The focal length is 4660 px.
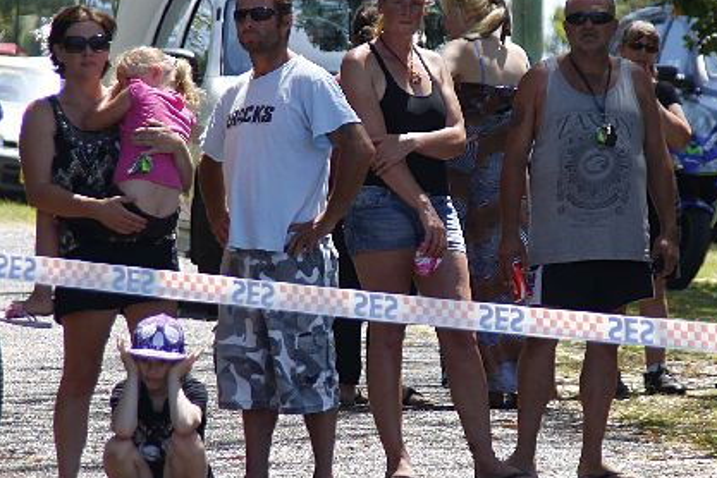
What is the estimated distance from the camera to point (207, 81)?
93.3 ft

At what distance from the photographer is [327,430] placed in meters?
15.4

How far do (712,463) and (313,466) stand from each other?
8.65ft

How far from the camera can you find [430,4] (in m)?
30.3

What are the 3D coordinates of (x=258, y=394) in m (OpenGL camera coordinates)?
(-0.32, -0.50, -14.94)

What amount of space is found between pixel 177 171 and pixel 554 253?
2057 millimetres

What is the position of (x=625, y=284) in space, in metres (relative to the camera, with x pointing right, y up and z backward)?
(0.94, -0.16, -16.43)

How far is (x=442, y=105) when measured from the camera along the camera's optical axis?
16.4m

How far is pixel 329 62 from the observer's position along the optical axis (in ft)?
93.7

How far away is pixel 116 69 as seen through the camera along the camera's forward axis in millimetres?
15555

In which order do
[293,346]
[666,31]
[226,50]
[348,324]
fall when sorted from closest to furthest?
1. [293,346]
2. [348,324]
3. [226,50]
4. [666,31]

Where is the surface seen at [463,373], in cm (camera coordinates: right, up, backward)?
(37, -47, -1635)

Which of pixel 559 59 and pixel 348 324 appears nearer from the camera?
pixel 559 59

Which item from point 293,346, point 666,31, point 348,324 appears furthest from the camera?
point 666,31

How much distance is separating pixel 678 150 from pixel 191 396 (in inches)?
429

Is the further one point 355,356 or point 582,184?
point 355,356

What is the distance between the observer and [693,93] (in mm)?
43548

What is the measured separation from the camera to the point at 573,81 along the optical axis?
16.7 m

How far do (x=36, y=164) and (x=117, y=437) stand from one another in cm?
109

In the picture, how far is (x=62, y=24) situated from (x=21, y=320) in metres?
0.98

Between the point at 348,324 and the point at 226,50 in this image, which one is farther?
the point at 226,50

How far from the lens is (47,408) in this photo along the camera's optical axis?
21461mm

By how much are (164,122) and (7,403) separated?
7225 mm
